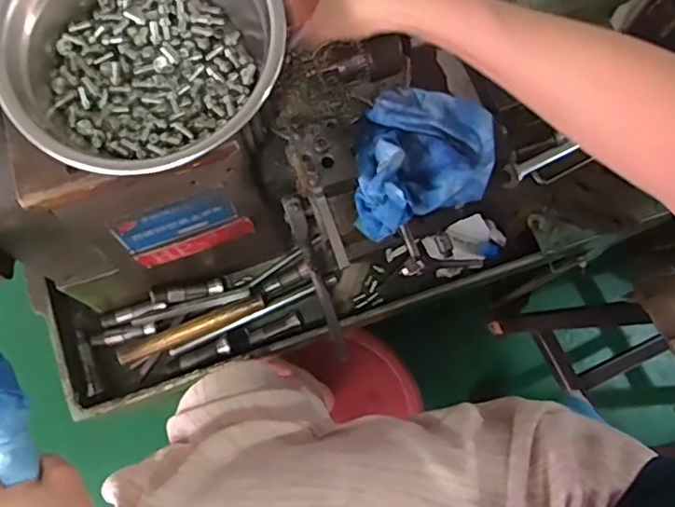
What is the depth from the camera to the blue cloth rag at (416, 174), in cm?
44.4
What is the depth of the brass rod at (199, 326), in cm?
62.8
